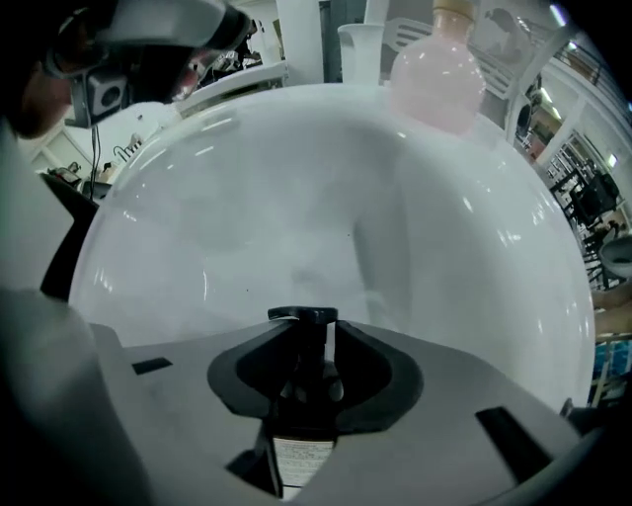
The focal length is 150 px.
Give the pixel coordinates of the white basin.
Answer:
[295, 197]

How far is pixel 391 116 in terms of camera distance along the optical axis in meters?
0.13

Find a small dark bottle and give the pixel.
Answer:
(301, 396)
